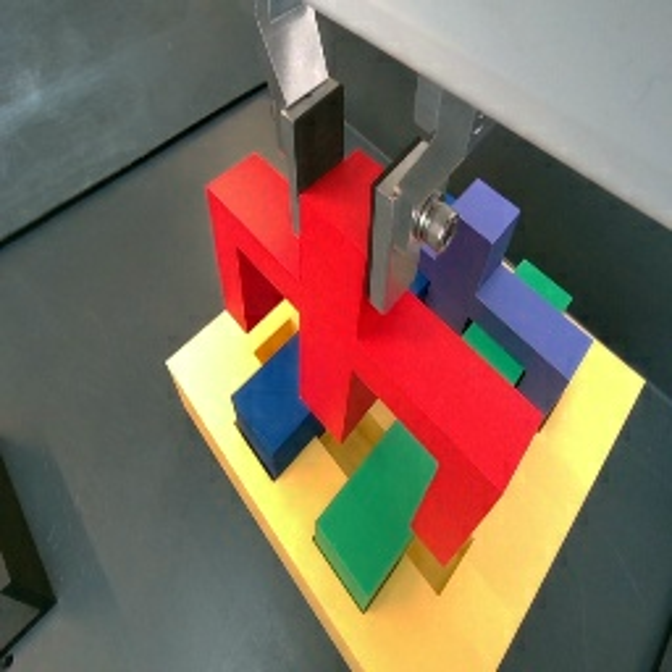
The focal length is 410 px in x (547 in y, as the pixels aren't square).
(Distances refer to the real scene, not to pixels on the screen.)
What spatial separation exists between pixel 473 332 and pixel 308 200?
6.10 inches

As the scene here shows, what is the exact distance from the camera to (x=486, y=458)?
0.136 meters

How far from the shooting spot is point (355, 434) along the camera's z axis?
0.914 ft

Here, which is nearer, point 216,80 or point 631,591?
point 631,591

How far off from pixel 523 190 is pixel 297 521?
0.290 m

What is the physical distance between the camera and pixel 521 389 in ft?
0.842

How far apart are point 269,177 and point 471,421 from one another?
12.5 centimetres

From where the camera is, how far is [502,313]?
9.57 inches

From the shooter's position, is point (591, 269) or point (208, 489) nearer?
point (208, 489)

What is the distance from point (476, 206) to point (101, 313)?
31.1cm

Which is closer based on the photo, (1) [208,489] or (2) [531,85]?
(2) [531,85]

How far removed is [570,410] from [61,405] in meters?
0.369

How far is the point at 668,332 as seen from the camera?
0.315 meters

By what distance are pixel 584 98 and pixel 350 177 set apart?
0.094m

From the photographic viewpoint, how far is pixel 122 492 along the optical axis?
289mm

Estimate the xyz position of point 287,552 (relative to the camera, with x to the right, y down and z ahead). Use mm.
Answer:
(-23, 89, 224)

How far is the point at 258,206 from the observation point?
0.188 m

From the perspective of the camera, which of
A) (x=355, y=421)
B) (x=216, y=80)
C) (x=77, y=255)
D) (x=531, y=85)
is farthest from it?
(x=216, y=80)

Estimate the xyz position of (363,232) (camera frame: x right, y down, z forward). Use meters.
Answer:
(0.011, -0.025, 0.135)

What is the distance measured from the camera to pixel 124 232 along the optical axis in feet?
1.306

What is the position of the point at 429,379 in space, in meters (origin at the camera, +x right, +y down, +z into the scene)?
(0.037, 0.012, 0.149)

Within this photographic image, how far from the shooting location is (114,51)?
42.4 centimetres

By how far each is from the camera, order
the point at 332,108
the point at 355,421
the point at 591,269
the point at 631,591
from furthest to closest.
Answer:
the point at 591,269 → the point at 631,591 → the point at 355,421 → the point at 332,108
